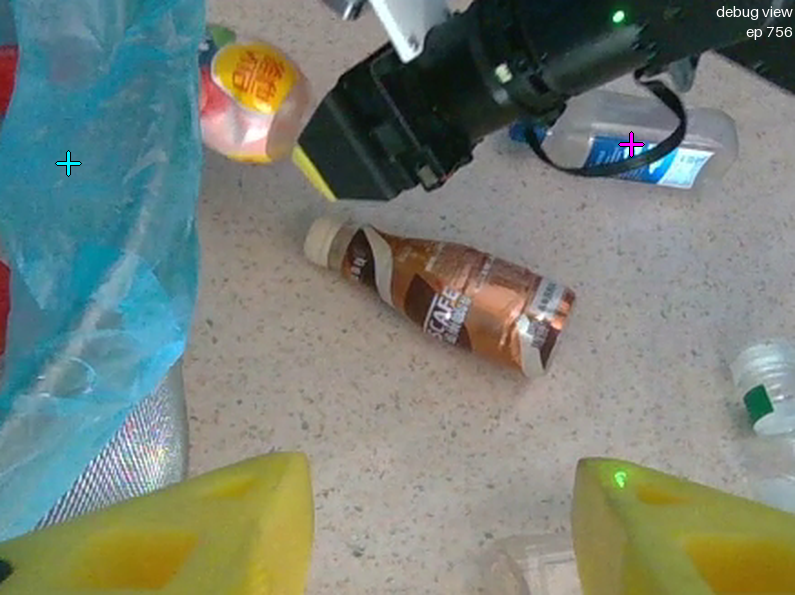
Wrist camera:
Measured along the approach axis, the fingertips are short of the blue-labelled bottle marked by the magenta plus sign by four hundred seven millimetres.
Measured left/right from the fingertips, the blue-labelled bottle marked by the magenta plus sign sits one hundred thirty-three millimetres right.
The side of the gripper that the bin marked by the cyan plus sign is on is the left.
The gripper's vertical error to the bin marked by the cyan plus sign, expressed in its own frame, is twenty-one millimetres up.
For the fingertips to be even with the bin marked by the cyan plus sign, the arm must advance sixty-three millimetres.
